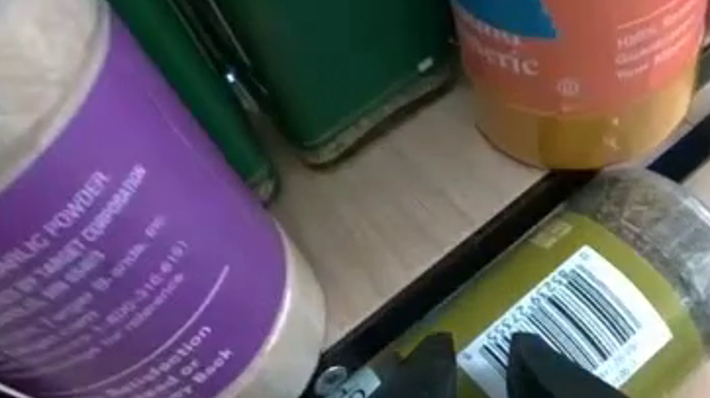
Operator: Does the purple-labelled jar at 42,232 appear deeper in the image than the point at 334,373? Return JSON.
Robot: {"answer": false}
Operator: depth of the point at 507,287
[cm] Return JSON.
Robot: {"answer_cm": 11.4}
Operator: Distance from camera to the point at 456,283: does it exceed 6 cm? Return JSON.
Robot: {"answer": true}
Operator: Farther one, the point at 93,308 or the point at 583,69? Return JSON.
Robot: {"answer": "point at 583,69"}
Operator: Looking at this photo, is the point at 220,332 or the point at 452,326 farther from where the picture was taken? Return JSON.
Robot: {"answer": "point at 452,326"}
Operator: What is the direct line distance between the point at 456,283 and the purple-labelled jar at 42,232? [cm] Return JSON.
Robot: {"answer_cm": 8.3}
